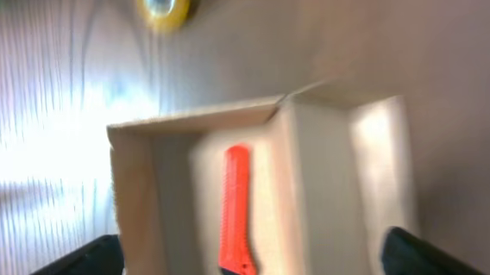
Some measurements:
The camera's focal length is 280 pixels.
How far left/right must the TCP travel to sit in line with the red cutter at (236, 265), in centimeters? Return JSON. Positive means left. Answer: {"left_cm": 1.1}
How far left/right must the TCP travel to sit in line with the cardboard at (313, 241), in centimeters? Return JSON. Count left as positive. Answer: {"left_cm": -5.8}
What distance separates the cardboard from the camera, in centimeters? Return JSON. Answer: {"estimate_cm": 23.8}
